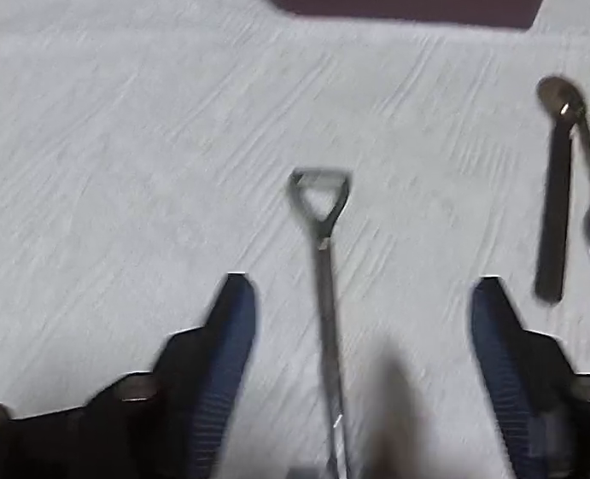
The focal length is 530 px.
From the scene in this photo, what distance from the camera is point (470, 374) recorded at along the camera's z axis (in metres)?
0.170

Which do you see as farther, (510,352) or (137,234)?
(137,234)

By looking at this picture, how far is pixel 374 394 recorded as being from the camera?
0.165 metres

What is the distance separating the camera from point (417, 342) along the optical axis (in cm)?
17.6

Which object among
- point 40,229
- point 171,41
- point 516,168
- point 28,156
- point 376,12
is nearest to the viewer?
point 40,229

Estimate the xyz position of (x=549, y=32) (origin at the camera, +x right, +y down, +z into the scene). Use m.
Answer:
(0.176, -0.140, 0.312)

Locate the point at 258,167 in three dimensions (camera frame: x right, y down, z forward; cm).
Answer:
(-1.5, -3.0, 21.8)

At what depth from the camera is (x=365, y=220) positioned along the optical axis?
0.677ft

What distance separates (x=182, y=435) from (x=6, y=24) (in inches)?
11.50

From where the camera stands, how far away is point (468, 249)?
20.1 cm

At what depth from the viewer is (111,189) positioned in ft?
0.673

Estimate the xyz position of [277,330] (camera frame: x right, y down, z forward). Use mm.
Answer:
(-6, 31, 177)

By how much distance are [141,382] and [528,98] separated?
25.9 centimetres

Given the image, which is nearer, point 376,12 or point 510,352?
point 510,352

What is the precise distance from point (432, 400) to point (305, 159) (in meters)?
0.114

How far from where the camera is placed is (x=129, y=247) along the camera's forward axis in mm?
190

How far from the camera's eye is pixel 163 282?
18.4 centimetres

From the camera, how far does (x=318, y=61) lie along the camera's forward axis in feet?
0.870

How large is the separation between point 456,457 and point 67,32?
0.283 m

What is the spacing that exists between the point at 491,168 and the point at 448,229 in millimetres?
46

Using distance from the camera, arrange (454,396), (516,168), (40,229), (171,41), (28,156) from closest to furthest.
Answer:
1. (454,396)
2. (40,229)
3. (28,156)
4. (516,168)
5. (171,41)

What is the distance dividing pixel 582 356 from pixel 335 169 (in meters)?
0.127

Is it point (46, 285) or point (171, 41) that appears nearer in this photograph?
point (46, 285)
